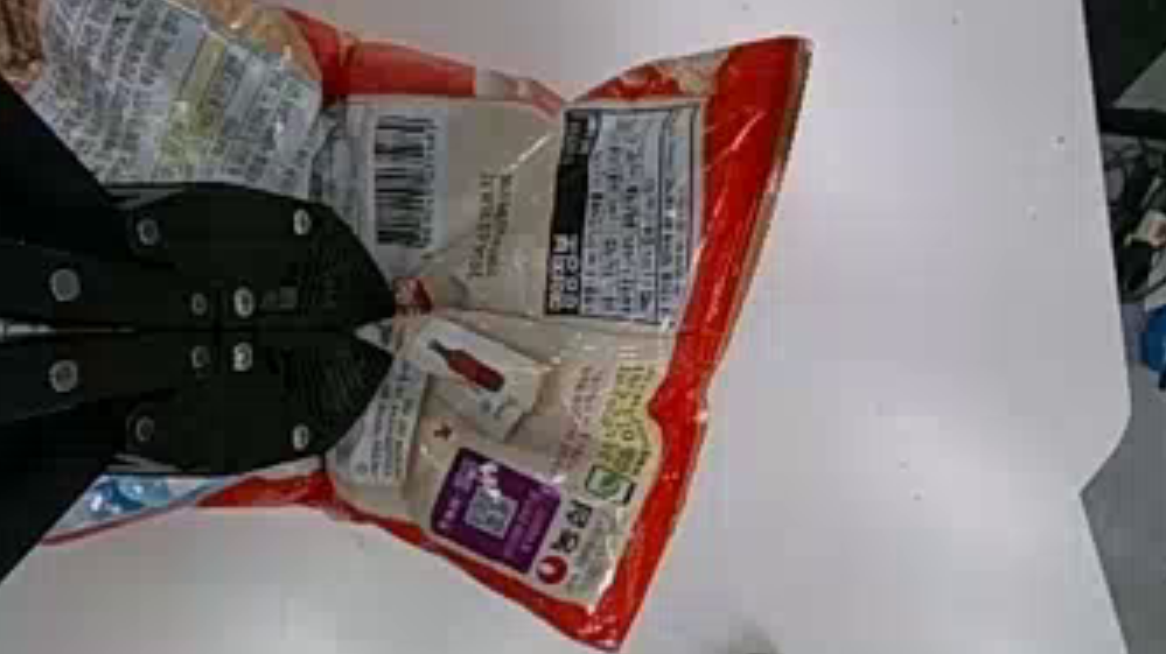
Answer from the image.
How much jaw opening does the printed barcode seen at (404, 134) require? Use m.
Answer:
0.018 metres
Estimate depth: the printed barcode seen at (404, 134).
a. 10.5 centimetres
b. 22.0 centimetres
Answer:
b
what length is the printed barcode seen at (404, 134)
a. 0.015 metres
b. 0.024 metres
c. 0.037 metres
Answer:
c
